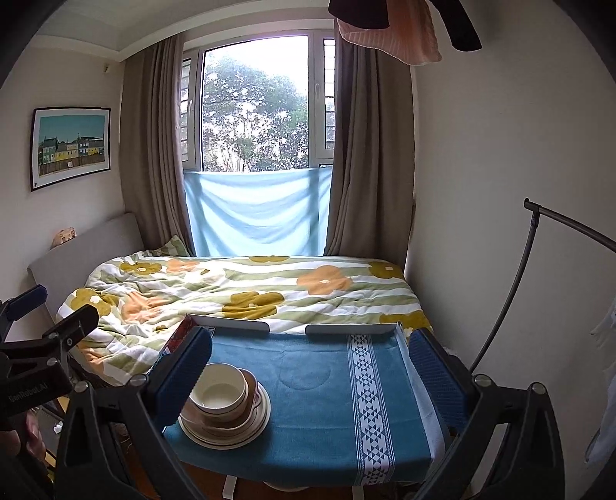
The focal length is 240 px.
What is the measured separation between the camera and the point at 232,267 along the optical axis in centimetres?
138.1

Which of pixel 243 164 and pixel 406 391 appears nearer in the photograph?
pixel 406 391

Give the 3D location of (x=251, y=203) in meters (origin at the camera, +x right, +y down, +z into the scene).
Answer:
(-0.434, -0.437, 1.713)

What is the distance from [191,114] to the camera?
152.2 centimetres

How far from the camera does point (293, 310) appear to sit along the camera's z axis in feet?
3.436

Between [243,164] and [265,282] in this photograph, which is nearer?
[265,282]

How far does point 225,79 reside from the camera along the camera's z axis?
1494 mm

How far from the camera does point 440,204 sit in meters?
1.107

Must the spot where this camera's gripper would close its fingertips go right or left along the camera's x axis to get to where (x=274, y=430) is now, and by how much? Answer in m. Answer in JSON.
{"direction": "left", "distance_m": 0.070}

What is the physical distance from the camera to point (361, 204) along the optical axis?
5.076ft

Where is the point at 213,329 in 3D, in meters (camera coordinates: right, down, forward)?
(-0.289, 0.203, 0.656)

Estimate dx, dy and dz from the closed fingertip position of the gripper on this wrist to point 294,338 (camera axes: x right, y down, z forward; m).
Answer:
(-0.043, 0.177, 0.509)

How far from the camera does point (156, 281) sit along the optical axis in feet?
3.811

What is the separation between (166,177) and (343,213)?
1410 mm

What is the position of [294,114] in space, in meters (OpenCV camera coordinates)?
(-0.120, -1.176, 1.623)

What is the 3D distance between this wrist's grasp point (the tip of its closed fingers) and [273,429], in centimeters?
39.7

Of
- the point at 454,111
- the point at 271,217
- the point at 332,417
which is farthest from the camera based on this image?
the point at 271,217

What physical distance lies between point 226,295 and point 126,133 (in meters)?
1.784

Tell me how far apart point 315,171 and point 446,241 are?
3.338ft

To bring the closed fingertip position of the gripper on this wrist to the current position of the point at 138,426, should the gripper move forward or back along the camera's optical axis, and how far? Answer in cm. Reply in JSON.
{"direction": "back", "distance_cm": 8.2}

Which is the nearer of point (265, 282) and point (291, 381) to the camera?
point (291, 381)

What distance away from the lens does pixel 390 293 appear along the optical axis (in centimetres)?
113.5

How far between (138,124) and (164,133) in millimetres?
353

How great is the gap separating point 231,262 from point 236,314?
1.625 feet

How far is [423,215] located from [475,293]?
67.9 cm

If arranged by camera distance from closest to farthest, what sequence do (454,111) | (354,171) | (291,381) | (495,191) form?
(291,381), (495,191), (454,111), (354,171)

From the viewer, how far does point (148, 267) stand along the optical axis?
1308 mm
